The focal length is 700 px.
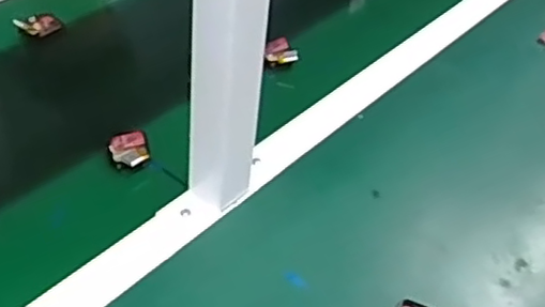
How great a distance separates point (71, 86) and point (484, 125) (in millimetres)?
580

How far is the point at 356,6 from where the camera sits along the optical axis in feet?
4.813

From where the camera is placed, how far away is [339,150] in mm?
702

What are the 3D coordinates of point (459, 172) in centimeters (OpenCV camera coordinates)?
(17.1, 1.7, 65.6)

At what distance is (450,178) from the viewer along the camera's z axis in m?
0.658

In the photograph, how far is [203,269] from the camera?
0.564m

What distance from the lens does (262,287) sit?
0.563 metres

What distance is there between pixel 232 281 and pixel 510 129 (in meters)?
0.308

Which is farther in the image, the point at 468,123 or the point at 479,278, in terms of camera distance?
the point at 468,123

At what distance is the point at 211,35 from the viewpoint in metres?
0.499

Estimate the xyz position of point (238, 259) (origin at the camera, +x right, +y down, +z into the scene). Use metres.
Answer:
(-0.029, 0.088, 0.587)

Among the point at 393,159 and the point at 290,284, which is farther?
the point at 393,159

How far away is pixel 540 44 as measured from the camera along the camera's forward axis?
0.825m

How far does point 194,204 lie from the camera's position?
1.970ft

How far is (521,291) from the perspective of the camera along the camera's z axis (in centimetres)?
56.4

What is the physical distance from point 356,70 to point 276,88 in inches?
3.48

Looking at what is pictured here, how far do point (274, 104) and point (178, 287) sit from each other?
0.298m

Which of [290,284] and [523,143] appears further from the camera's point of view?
[523,143]

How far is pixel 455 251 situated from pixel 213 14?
0.935 ft

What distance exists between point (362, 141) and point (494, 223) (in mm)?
148

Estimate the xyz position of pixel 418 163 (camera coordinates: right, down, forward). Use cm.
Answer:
(13.8, 0.9, 67.6)
